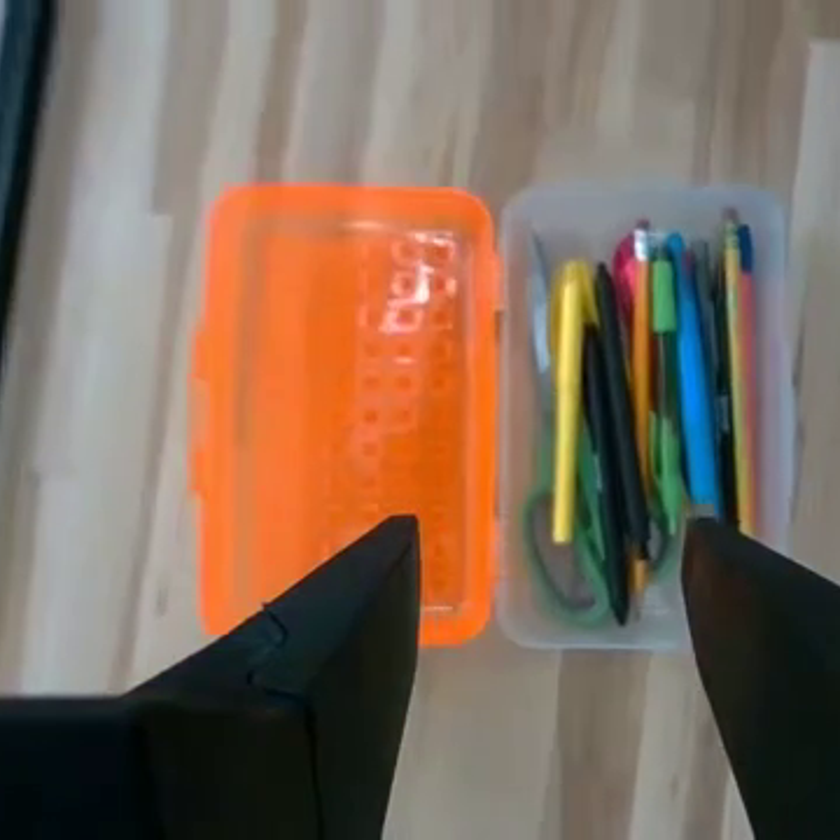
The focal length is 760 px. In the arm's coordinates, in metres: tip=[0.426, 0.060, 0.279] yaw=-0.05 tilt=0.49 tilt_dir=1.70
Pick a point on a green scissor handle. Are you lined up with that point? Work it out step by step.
Green scissor handle: pixel (547, 523)
Going straight down, the gripper lands at: (571, 539)
Error right in the picture: about -0.011 m
Error up in the picture: about 0.008 m
Picture right, in the arm's axes = (cos(yaw), sin(yaw)) = (cos(-0.05), sin(-0.05)) = (0.999, -0.050)
Picture up, in the arm's axes = (-sin(yaw), cos(yaw)) = (0.050, 0.999)
Move = error right * picture right + error up * picture up = -0.011 * (0.999, -0.050) + 0.008 * (0.050, 0.999) = (-0.011, 0.009) m
New position = tip + move = (0.426, 0.060) + (-0.011, 0.009) = (0.415, 0.069) m
Length of the move = sqrt((-0.011)^2 + 0.009^2) = 0.014 m
Lined up (within 0.02 m)? 0.014 < 0.02, so yes
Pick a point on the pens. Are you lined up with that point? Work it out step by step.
Pens: pixel (689, 388)
Going straight down, the gripper lands at: (571, 539)
Error right in the picture: about 0.057 m
Error up in the picture: about 0.071 m
Picture right, in the arm's axes = (cos(yaw), sin(yaw)) = (cos(-0.05), sin(-0.05)) = (0.999, -0.050)
Picture up, in the arm's axes = (-sin(yaw), cos(yaw)) = (0.050, 0.999)
Move = error right * picture right + error up * picture up = 0.057 * (0.999, -0.050) + 0.071 * (0.050, 0.999) = (0.060, 0.068) m
New position = tip + move = (0.426, 0.060) + (0.060, 0.068) = (0.486, 0.128) m
Length of the move = sqrt(0.060^2 + 0.068^2) = 0.091 m
Lined up (within 0.02 m)? 0.091 >= 0.02, so no
